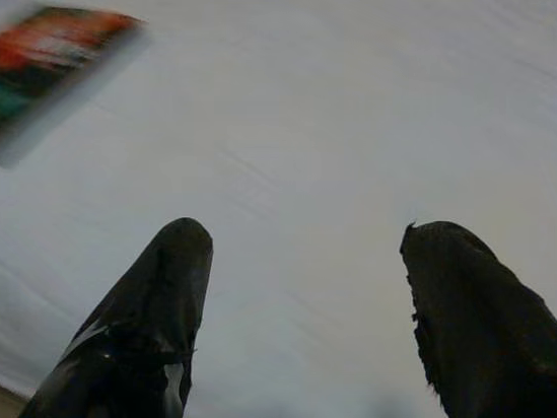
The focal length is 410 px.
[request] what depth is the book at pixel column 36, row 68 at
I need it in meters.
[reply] 0.359 m
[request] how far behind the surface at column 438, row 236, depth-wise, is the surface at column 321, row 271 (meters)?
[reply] 0.173 m
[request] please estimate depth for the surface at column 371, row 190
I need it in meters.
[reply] 0.303 m
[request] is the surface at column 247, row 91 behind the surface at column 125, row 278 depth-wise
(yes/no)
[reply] Yes
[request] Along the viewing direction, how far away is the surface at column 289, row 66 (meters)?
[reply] 0.397 m
